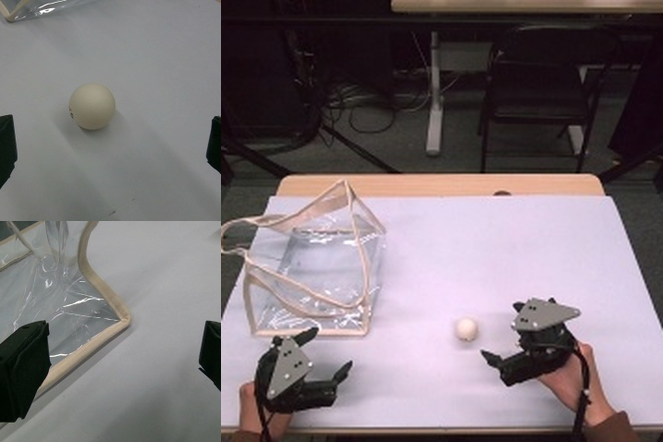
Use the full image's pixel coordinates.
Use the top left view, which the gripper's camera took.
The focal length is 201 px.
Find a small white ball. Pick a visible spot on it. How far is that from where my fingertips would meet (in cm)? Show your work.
Where the fingertips would meet: pixel (110, 122), depth ≈ 11.2 cm
Small white ball: pixel (92, 106), depth ≈ 15.9 cm
Ahead = object depth − fingertip depth = 15.9 − 11.2 = 4.7 cm
Right of the fingertips ≈ -1.0 cm
Down from the fingertips ≈ -1.0 cm
Distance = √(ahead² + right² + down²) = √(4.7² + (-1.0)² + (-1.0)²) = 4.9 cm
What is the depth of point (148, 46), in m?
0.26
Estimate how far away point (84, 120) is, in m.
0.16
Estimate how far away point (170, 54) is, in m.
0.26
